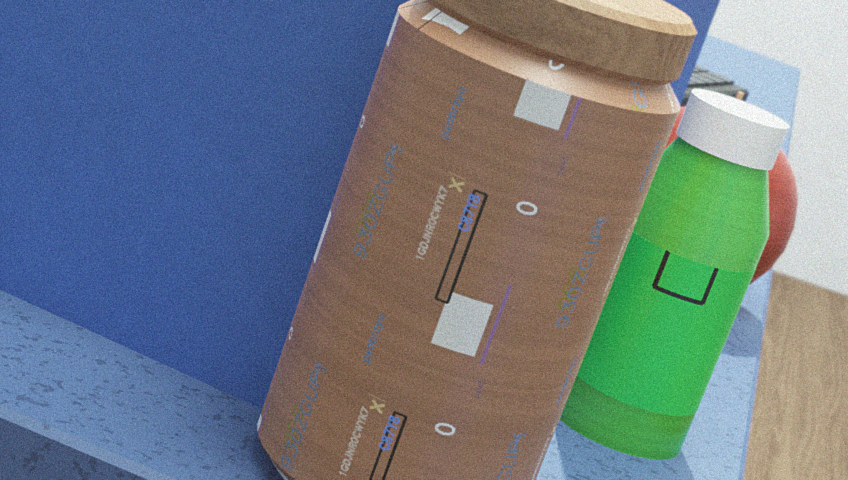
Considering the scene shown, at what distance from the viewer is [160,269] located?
491mm

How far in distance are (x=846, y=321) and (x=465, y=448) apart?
118.64 inches

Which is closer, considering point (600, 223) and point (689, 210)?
point (600, 223)

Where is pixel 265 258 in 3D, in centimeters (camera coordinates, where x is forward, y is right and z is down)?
(48.2, -4.1, 0.5)

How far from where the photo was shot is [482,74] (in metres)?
0.407

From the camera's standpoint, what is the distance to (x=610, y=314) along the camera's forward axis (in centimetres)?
54.5

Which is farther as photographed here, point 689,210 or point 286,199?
point 689,210

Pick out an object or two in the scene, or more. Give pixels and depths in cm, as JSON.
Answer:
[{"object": "bottle", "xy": [679, 281], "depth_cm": 53.4}]

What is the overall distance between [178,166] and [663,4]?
0.134 metres

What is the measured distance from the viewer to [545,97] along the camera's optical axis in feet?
1.328

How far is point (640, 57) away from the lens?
41.1cm

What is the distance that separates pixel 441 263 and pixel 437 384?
2.9 cm

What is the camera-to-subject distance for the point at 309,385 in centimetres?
43.8

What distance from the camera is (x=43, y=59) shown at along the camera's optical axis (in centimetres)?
49.0

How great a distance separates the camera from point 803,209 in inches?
137.74

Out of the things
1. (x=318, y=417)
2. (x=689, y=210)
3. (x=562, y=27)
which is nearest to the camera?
(x=562, y=27)

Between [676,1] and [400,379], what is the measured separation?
0.481 metres

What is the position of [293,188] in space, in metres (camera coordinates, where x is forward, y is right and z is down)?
(0.476, -0.034, -0.013)
